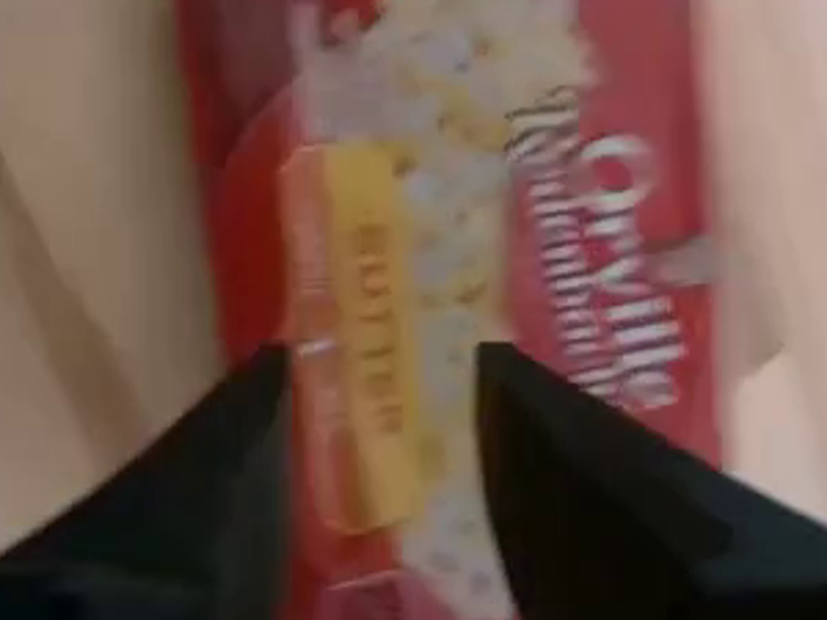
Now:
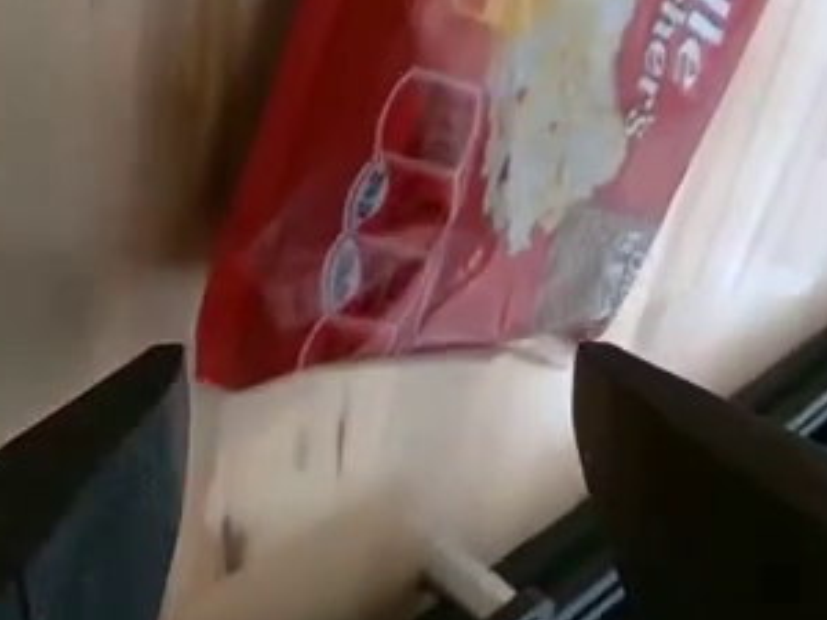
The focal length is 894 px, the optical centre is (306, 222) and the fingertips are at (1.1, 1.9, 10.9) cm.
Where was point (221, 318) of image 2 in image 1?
out of view
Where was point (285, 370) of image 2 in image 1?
out of view
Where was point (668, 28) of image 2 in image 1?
[602, 386]
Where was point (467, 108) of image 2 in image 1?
[390, 588]
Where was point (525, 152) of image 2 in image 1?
[495, 565]
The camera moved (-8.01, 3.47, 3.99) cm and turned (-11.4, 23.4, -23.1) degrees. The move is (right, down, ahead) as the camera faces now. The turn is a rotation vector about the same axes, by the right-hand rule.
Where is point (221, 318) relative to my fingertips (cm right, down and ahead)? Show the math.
Match in image 1: out of view, so can't triangulate
Depth ~ 10.9 cm
Right of the camera = (x - centre x) * depth / focal length = (221 - 306) * 10.9 / 894 = -1.0 cm
Down from the camera = (y - centre y) * depth / focal length = (318 - 222) * 10.9 / 894 = 1.2 cm
From the fingertips = (right, down, depth) - fingertips = (-1.0, 1.2, 10.9) - (1.1, 1.9, 10.9) = (-2.1, -0.7, 0.0) cm
If I closed now, would that point be between the fingertips? maybe
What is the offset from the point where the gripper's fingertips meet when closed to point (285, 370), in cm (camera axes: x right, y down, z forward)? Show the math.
Match in image 1: out of view, so can't triangulate
Depth ~ 11.3 cm
Right of the camera = (x - centre x) * depth / focal length = (285 - 306) * 11.3 / 894 = -0.3 cm
Down from the camera = (y - centre y) * depth / focal length = (370 - 222) * 11.3 / 894 = 1.9 cm
From the fingertips = (right, down, depth) - fingertips = (-0.3, 1.9, 11.3) - (1.1, 1.9, 10.9) = (-1.4, 0.0, 0.4) cm
If I closed now, would that point be between the fingertips? yes
